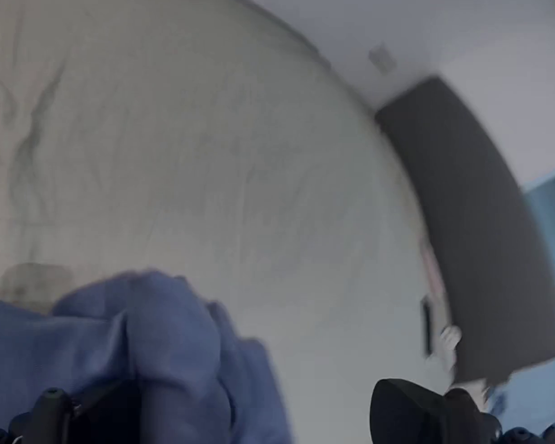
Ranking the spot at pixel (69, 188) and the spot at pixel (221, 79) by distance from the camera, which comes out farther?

Probably the spot at pixel (221, 79).

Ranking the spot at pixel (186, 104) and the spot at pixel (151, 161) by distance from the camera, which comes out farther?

Probably the spot at pixel (186, 104).

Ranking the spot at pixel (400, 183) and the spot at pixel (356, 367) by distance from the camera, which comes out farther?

Probably the spot at pixel (400, 183).

